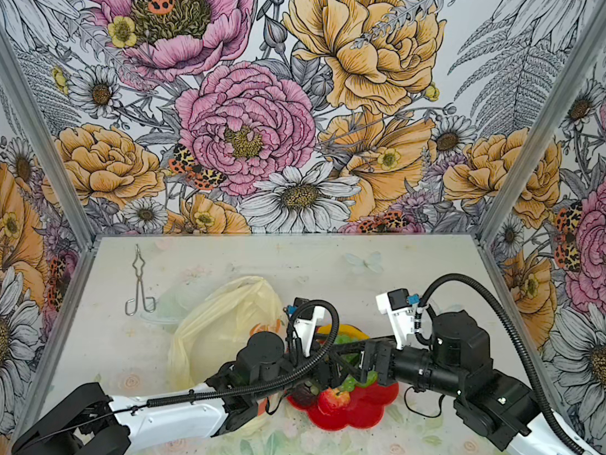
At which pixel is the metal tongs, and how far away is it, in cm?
(138, 264), 117.9 cm
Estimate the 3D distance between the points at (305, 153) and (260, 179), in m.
0.144
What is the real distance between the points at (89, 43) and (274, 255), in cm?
67.5
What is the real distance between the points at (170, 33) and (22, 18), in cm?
28.9
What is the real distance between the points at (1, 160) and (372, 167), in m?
0.865
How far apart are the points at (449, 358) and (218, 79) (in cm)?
74.5
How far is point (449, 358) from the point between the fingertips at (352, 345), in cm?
21.2
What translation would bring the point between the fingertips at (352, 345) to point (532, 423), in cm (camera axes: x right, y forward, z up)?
16.9, -24.7, -5.3
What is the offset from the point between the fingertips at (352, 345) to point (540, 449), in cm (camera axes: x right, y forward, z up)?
16.7, -26.6, -7.7
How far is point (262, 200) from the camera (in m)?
1.181
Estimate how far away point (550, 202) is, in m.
1.004
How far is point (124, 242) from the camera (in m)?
1.249
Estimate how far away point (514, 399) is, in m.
0.530
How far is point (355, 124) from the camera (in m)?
1.008
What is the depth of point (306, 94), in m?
0.955
